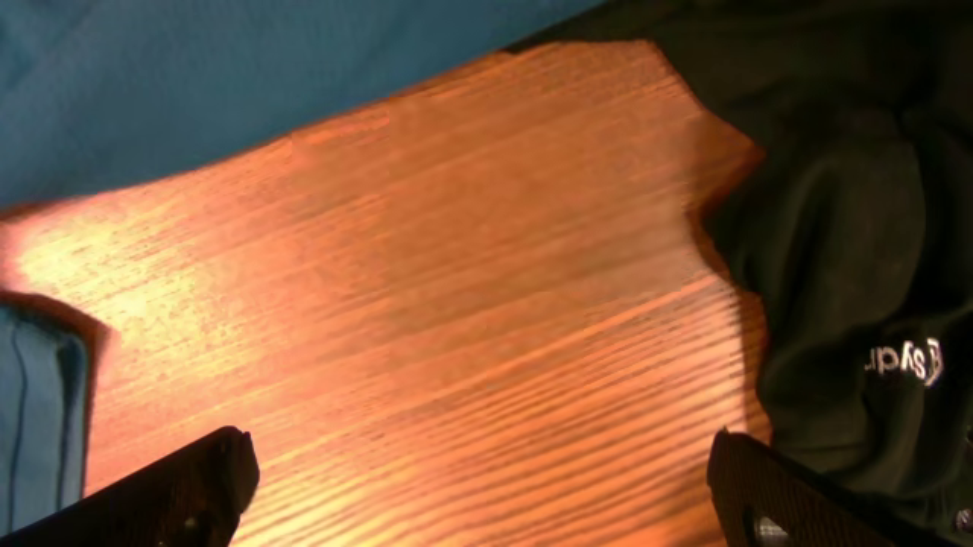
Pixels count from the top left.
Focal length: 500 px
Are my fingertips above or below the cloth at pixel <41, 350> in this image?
below
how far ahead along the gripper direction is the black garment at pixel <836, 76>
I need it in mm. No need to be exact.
~152 millimetres
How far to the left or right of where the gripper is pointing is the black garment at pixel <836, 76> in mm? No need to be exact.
right by 149 millimetres
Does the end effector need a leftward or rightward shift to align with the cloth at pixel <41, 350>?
left
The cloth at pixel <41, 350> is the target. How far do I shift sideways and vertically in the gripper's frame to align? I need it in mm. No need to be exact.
left by 196 millimetres, then down by 50 millimetres
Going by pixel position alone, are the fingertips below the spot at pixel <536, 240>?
yes
